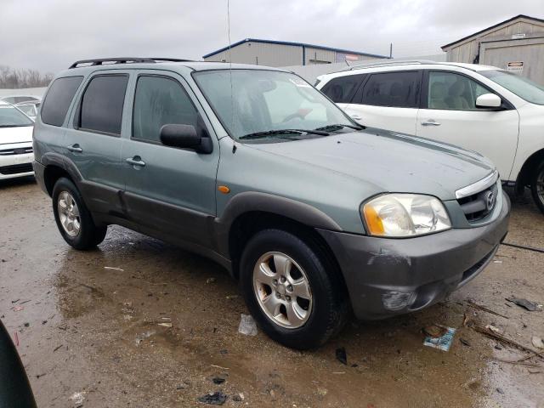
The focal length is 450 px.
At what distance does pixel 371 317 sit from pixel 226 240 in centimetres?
109

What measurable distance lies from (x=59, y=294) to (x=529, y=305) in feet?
12.2

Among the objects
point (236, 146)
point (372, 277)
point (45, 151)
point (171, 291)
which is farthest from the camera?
point (45, 151)

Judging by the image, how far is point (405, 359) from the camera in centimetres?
275

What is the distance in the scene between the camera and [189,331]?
3133 millimetres

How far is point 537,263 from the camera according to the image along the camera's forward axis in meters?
4.05

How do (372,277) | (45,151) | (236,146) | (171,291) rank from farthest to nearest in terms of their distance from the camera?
(45,151)
(171,291)
(236,146)
(372,277)

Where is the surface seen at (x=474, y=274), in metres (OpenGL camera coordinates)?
(1.21, -0.42, -2.69)

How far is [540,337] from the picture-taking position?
2.92 meters

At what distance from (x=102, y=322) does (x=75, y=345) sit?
0.99ft

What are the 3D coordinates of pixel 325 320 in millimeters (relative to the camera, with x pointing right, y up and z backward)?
(301, -663, -2562)

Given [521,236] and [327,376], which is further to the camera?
[521,236]

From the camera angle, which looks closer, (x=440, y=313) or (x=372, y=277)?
(x=372, y=277)

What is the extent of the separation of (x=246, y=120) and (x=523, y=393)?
7.79 feet

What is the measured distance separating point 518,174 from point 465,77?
1.36 meters

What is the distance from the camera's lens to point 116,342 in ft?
9.86

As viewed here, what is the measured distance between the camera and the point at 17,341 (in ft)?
10.1

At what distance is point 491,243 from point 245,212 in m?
1.51

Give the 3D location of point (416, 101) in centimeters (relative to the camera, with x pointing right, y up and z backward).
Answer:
(189, 134, -591)

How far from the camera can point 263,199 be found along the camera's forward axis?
2676 mm

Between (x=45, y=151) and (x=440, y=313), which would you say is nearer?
(x=440, y=313)

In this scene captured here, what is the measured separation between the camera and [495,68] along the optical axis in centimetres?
589

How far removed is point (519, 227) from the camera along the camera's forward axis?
4.97 meters
